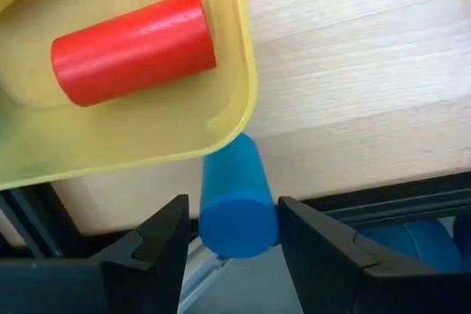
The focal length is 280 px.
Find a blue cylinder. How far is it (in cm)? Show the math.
Pixel: (235, 182)
Edges: (200, 205), (269, 190)
Apparent size = sqrt((269 - 200)**2 + (205 - 190)**2) = 71 px
Real size ~ 2.6 cm
Distance from the camera = focal length * real size / apparent size = 280 * 2.6 / 71 = 10.3 cm
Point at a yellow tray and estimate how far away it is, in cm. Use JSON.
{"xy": [93, 131], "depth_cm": 11.0}
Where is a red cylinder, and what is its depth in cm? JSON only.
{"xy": [133, 51], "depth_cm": 10.4}
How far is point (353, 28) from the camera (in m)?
0.12
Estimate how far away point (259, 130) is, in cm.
15.1
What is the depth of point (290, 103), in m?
0.14
